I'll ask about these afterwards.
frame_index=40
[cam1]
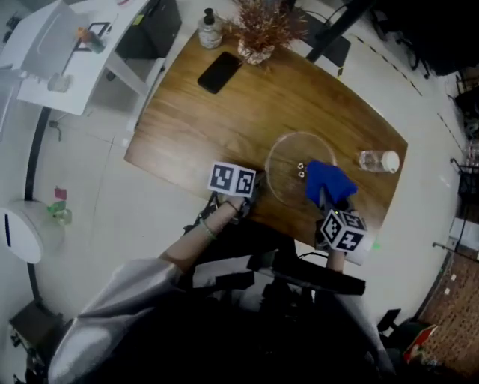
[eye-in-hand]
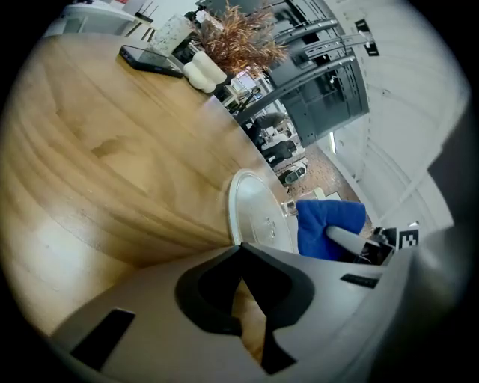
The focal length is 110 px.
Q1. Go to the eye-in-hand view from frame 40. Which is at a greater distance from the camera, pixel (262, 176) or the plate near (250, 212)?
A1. Pixel (262, 176).

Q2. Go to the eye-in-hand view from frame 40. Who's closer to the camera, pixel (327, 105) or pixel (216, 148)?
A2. Pixel (216, 148).

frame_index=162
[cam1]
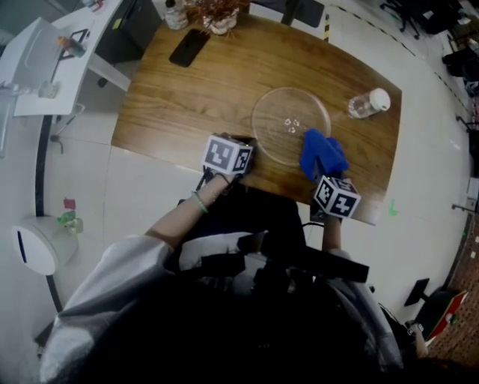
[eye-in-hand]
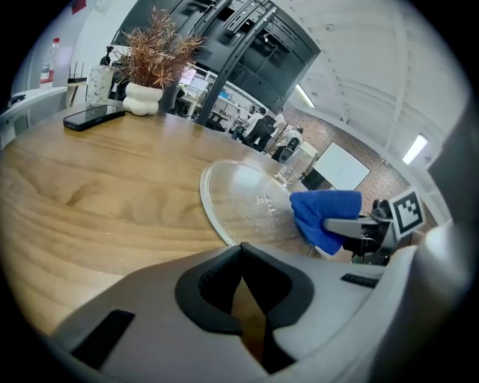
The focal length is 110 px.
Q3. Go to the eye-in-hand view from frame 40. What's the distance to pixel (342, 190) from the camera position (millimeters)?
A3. ~2791 millimetres.

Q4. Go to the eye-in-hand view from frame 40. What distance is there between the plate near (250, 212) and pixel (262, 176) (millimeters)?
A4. ~189 millimetres.

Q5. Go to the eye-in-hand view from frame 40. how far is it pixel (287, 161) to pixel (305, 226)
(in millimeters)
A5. ~4164 millimetres.

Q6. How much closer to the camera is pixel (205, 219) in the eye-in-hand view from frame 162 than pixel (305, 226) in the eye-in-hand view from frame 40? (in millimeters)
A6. 59 millimetres.

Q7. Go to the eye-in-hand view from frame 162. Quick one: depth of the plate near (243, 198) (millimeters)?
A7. ~187 millimetres.

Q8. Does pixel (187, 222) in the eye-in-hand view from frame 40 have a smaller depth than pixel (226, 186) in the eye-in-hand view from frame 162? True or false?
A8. True.

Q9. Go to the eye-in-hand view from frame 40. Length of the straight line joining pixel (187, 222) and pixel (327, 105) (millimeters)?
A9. ~924 millimetres.

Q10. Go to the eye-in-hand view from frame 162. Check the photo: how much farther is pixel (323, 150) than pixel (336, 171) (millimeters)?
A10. ~683 millimetres.

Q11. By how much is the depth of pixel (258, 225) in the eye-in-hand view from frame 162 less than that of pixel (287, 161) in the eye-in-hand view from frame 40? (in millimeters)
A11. 3712 millimetres.

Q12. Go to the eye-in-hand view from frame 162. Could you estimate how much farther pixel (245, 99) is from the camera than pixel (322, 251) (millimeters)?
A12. ~2593 millimetres.

